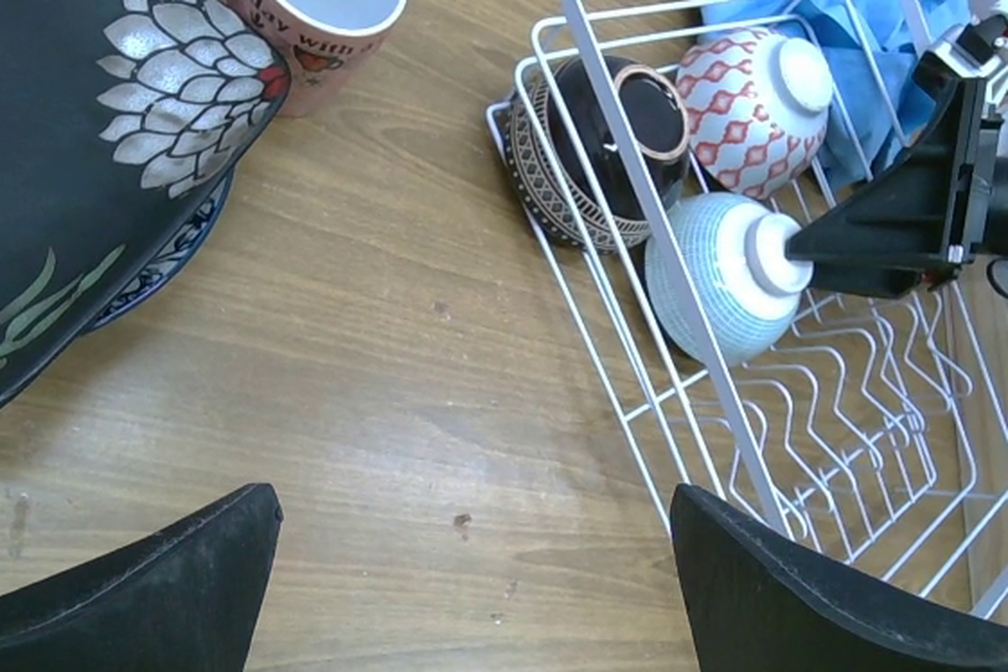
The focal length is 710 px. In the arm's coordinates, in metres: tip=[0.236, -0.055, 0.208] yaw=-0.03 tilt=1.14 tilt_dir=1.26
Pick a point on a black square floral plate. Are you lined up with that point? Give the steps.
Black square floral plate: at (92, 97)
Going straight down, the gripper lands at: (264, 522)
Error right in the image ~ -0.084 m
Error up in the image ~ 0.151 m
Image right, in the arm's axes = (cos(yaw), sin(yaw)) = (cos(-0.03), sin(-0.03)) = (1.000, -0.030)
Image up, in the arm's axes = (-sin(yaw), cos(yaw)) = (0.030, 1.000)
Move = error right * image right + error up * image up = -0.084 * (1.000, -0.030) + 0.151 * (0.030, 1.000) = (-0.079, 0.154) m
Target = tip + move = (0.236, -0.055) + (-0.079, 0.154) = (0.157, 0.099) m
Length of the move = sqrt((-0.079)**2 + 0.154**2) = 0.173 m
Lined up (within 0.02 m)? 0.173 >= 0.02, so no
